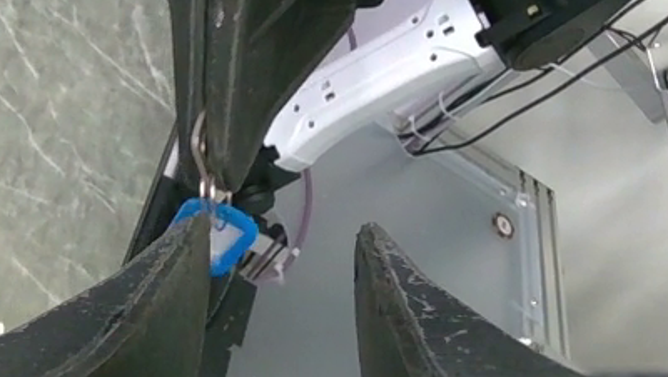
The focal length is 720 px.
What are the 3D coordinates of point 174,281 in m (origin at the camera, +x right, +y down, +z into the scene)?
(-0.024, 0.014, 0.109)

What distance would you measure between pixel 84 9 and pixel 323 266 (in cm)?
37.0

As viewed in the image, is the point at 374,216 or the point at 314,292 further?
the point at 374,216

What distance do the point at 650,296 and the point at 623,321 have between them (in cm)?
10.7

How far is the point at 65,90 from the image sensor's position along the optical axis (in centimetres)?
67.9

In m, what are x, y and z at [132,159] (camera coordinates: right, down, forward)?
(-0.195, -0.029, 0.690)

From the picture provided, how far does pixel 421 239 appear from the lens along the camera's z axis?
89.5 centimetres

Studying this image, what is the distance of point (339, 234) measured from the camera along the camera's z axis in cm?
81.1

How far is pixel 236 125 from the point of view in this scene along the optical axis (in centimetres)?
17.6

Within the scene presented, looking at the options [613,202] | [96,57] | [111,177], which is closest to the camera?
[111,177]

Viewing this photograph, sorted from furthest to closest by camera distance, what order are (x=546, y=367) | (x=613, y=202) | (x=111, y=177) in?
(x=613, y=202) > (x=111, y=177) > (x=546, y=367)

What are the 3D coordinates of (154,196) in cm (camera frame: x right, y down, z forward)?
(-17.2, 0.7, 68.3)

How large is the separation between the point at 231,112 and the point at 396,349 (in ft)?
0.330

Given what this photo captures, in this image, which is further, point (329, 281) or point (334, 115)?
point (329, 281)

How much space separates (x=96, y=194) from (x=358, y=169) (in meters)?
0.339

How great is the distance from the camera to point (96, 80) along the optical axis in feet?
2.318

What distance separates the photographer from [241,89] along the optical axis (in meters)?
0.176

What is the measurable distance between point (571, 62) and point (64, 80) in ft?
1.822

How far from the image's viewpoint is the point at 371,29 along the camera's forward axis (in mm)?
852

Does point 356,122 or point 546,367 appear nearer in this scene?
point 546,367

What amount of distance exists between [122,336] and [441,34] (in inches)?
19.02

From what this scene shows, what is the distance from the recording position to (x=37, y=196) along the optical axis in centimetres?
61.4

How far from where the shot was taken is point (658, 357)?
5.722 feet
